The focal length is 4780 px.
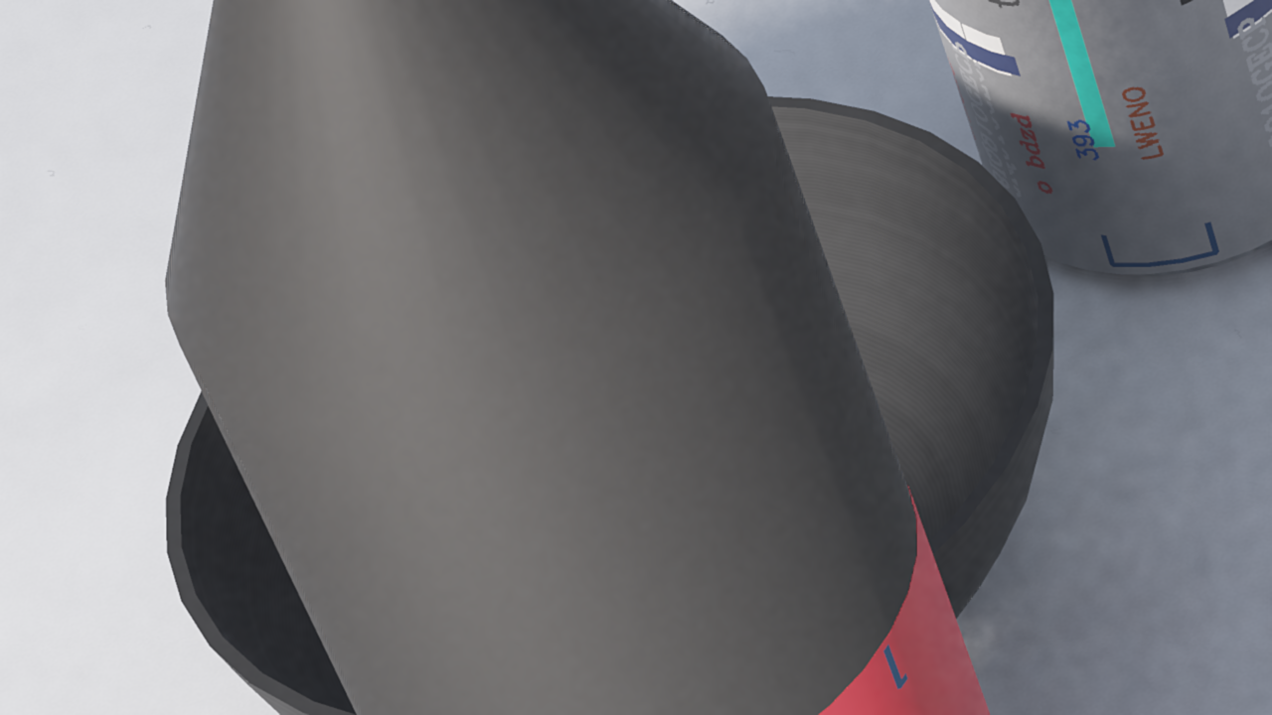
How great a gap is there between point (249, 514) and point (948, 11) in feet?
0.552

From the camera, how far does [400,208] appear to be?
619 mm

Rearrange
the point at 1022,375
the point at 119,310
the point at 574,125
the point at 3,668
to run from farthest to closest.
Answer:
1. the point at 119,310
2. the point at 3,668
3. the point at 1022,375
4. the point at 574,125

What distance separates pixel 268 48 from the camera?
620mm

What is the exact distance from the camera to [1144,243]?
951 millimetres

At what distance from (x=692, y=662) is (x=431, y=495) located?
48mm

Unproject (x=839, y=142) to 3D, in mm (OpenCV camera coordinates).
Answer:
(40, -42, 939)

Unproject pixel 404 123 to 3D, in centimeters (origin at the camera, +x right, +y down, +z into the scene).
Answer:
(-3.0, -3.0, 61.7)

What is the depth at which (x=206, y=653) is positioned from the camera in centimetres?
96.4

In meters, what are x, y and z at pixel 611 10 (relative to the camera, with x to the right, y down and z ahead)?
(-0.003, -0.046, 0.633)

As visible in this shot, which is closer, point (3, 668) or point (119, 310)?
point (3, 668)

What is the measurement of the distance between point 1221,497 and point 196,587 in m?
0.195

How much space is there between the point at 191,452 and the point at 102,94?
22.3cm

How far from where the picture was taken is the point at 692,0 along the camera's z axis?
1.081 metres

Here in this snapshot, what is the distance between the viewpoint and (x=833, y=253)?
950 millimetres

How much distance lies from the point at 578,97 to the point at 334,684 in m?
0.306

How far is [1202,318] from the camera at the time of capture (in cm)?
95.1

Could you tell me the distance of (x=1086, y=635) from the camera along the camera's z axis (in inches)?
35.22

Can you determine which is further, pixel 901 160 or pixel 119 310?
pixel 119 310

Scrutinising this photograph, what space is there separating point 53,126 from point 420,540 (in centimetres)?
49.6

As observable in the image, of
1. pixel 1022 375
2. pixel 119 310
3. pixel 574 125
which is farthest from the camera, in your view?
pixel 119 310

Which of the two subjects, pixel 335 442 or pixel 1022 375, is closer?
pixel 335 442

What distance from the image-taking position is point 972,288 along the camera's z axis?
0.921 meters
